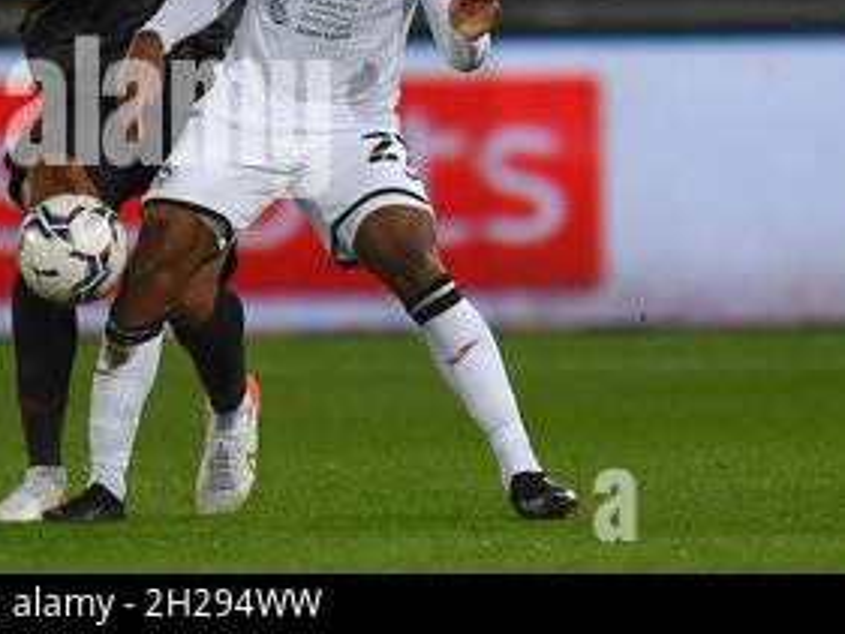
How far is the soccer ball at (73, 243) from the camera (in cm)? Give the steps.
Edge pixels: (16, 249), (129, 249)
Physical span ≈ 24.6 cm
Span in the image = 129 - 16 = 113 px
Focal length ≈ 3610 px
Depth = focal length * physical span / span in the image = 3610 * 24.6 / 113 = 785.9 cm
